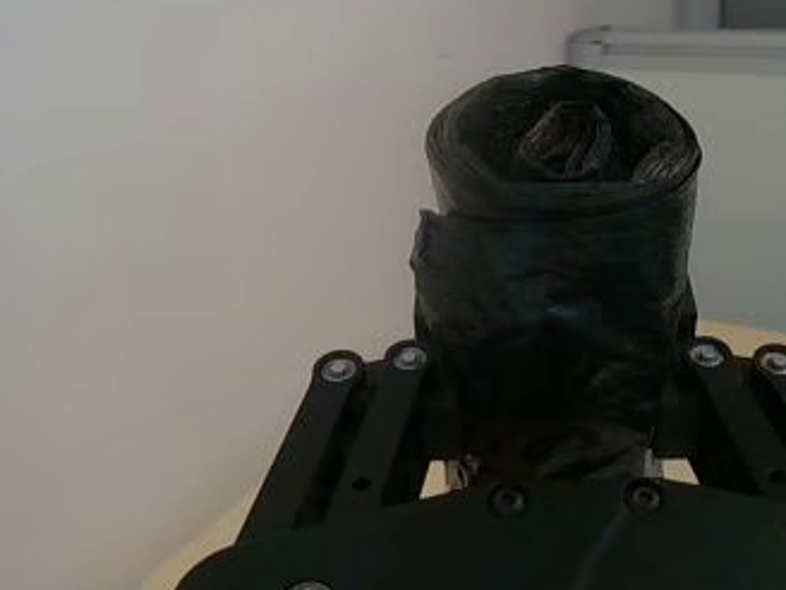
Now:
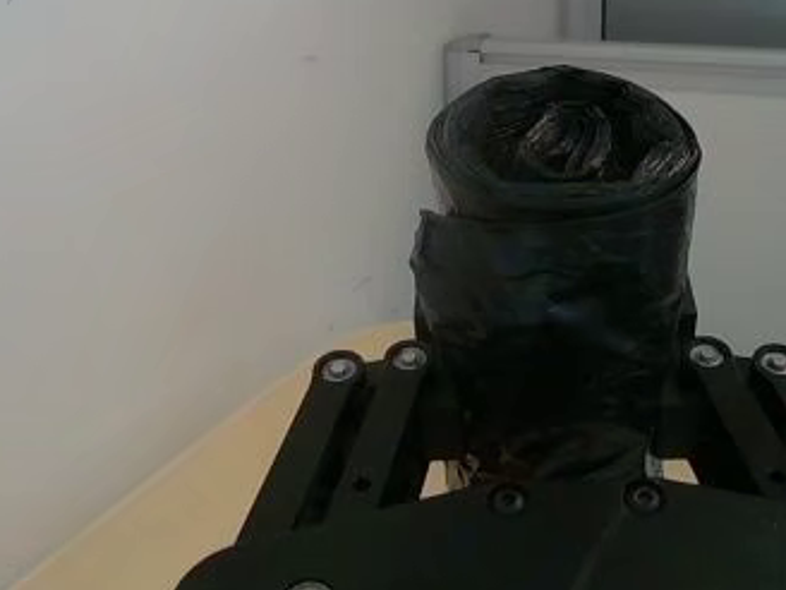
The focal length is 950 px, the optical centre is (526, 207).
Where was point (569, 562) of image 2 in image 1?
on the gripper
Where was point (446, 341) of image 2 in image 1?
on the gripper
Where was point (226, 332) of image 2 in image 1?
[374, 309]
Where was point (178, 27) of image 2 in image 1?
[330, 31]
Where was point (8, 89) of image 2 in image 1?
[192, 92]
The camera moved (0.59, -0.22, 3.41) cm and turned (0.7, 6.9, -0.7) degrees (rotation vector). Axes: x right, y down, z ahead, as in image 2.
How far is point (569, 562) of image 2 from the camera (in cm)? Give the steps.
Same point in image 1: it moves with the camera, so can't triangulate
Estimated depth ≈ 10.4 cm
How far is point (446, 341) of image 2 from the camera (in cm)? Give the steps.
Same point in image 1: it moves with the camera, so can't triangulate
Estimated depth ≈ 15.1 cm
